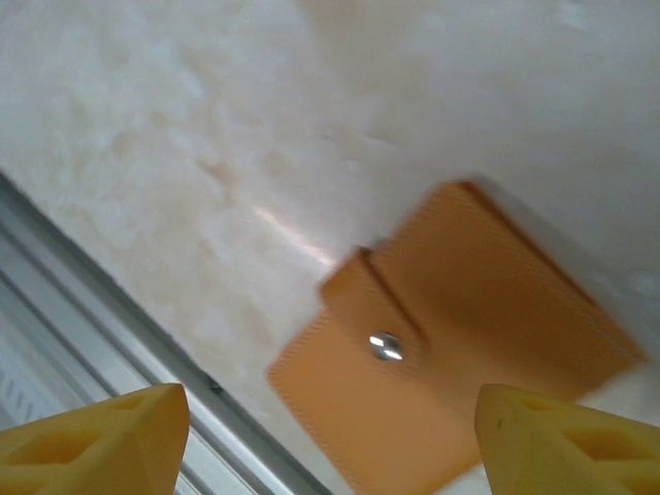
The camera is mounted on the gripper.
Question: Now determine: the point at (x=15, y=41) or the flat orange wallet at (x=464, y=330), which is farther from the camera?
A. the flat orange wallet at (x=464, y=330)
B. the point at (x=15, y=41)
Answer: B. the point at (x=15, y=41)

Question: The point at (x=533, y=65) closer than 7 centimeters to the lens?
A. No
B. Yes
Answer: A. No

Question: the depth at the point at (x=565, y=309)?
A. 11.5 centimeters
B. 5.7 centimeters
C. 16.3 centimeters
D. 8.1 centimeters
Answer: A. 11.5 centimeters

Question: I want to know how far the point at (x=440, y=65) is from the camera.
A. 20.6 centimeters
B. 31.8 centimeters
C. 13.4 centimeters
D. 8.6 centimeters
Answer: C. 13.4 centimeters

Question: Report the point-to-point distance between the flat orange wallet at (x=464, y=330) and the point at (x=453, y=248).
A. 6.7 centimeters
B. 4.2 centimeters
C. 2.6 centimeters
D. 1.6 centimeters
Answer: C. 2.6 centimeters

